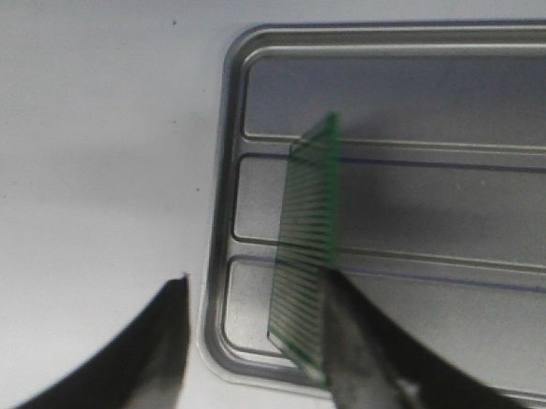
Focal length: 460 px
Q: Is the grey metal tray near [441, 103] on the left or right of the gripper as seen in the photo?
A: Right.
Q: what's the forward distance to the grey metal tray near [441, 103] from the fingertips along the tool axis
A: About 4 inches along the axis.
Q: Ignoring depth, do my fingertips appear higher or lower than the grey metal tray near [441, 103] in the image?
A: The fingertips are lower in the image.
